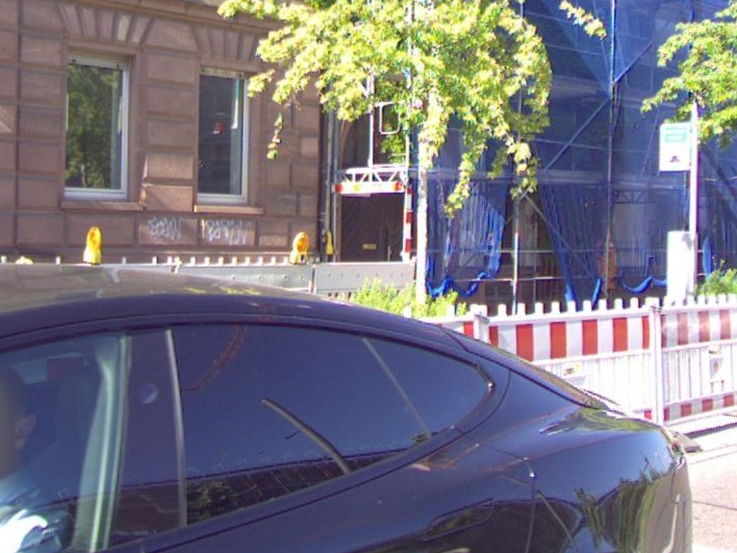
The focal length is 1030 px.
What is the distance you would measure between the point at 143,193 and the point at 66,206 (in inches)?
47.5

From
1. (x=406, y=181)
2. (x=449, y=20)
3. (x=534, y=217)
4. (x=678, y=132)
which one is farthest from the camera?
(x=534, y=217)

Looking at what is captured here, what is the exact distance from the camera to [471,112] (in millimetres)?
11754

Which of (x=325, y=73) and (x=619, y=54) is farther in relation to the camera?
(x=619, y=54)

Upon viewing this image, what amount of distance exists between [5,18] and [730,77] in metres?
12.0

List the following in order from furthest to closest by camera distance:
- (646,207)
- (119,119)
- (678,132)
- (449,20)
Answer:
(646,207)
(678,132)
(119,119)
(449,20)

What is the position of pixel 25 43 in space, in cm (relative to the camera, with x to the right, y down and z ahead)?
(-422, -276, 1218)

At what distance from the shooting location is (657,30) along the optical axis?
1987 centimetres

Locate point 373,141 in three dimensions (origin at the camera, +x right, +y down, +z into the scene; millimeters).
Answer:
(32, -1925, 15314)

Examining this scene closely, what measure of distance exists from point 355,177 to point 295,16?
4.79 metres

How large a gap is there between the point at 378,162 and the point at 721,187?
9.92 metres

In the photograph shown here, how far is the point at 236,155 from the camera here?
15386mm

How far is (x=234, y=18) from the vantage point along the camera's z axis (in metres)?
14.5

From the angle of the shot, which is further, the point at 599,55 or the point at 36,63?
the point at 599,55

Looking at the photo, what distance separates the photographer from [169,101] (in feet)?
45.2

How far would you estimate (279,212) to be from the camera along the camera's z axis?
15299mm

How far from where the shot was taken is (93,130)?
1932 centimetres

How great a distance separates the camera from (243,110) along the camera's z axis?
15.3 meters

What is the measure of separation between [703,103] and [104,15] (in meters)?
12.4

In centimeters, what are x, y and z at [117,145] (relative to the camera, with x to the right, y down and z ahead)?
(-347, -174, 1386)

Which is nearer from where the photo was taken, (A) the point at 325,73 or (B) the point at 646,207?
(A) the point at 325,73

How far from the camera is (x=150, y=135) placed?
13582 mm

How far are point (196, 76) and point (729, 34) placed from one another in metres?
9.03
